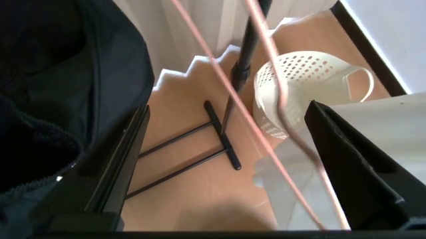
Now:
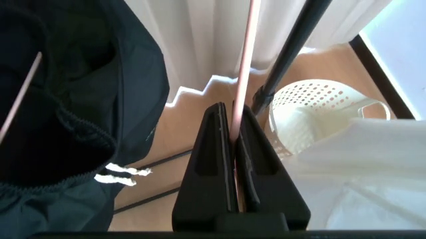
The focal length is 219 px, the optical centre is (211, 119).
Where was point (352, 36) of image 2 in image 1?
[332, 3]
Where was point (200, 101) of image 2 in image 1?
[184, 83]
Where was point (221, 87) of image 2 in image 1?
[206, 67]
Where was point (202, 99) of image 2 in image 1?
[186, 80]
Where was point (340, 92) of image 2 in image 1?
[324, 62]
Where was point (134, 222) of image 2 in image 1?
[132, 212]
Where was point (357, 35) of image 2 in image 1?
[338, 1]
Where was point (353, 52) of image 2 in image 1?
[334, 18]
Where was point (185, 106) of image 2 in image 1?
[169, 89]
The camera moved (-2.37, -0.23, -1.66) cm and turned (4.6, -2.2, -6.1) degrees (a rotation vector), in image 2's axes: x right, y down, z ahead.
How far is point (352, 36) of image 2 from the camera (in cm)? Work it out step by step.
In image 1: (332, 3)
Lens distortion: small
Corrected for the turn = (332, 3) rotated by (-4.6, 2.2, 6.1) degrees = (349, 36)
Shift in x = 349 - 352 = -3 px, too small to triangulate
Estimated depth ≈ 133.9 cm
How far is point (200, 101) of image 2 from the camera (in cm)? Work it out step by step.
In image 1: (184, 83)
Lens distortion: small
Corrected for the turn = (184, 83) rotated by (-4.6, 2.2, 6.1) degrees = (196, 99)
Shift in x = 196 - 200 = -4 px, too small to triangulate
Estimated depth ≈ 132.8 cm
